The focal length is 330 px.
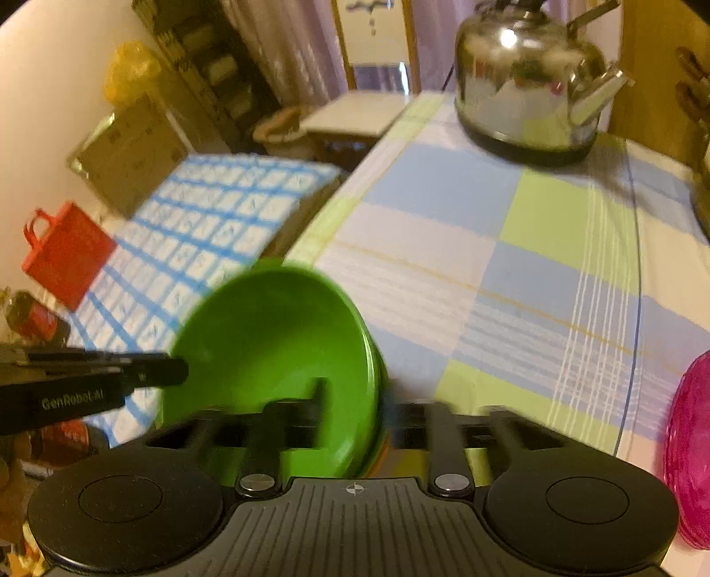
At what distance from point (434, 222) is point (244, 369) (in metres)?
0.27

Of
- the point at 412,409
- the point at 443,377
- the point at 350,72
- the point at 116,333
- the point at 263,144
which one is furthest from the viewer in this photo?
the point at 263,144

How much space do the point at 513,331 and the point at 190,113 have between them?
1.89 meters

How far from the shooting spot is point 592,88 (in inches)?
9.08

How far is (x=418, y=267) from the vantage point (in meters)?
0.33

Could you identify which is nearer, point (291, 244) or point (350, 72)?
point (291, 244)

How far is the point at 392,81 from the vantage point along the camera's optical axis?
1314 millimetres

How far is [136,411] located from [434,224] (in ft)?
2.51

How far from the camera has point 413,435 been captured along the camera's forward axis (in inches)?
3.56

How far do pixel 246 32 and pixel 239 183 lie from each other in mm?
1307

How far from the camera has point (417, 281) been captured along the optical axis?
32.5 centimetres

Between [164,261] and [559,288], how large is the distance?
1.01 meters

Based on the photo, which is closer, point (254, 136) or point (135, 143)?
point (135, 143)

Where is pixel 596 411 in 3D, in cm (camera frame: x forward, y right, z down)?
(21.8, 20.7, 9.0)

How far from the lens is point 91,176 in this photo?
0.92 meters

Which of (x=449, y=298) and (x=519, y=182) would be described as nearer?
(x=449, y=298)

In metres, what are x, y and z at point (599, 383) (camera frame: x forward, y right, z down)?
(0.230, 0.218, 0.068)

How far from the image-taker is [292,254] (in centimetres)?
38.1

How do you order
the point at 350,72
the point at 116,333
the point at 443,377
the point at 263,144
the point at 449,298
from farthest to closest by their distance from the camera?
1. the point at 263,144
2. the point at 350,72
3. the point at 116,333
4. the point at 449,298
5. the point at 443,377

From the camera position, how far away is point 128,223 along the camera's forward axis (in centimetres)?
112.5

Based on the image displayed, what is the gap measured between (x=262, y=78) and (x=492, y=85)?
6.413ft

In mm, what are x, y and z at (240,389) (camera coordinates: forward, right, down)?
(197, -72, 52)

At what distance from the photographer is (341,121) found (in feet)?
4.00
